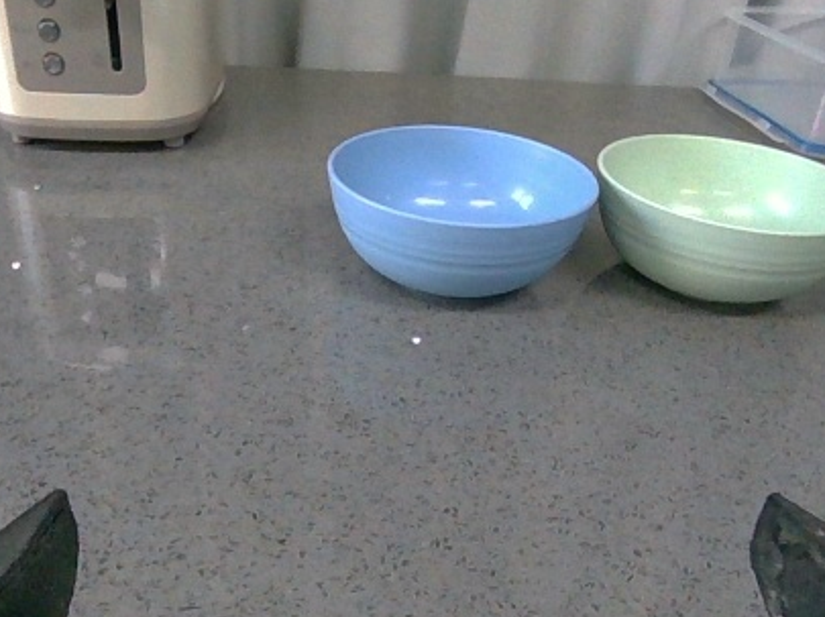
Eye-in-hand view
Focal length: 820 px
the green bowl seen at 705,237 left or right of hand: Right.
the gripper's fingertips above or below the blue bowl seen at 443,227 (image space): Below.
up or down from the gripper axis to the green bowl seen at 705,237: Down.
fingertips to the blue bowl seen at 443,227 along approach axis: 255 millimeters.
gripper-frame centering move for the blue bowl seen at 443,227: Right: 40 millimeters / down: 60 millimeters.
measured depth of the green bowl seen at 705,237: 371 millimeters.
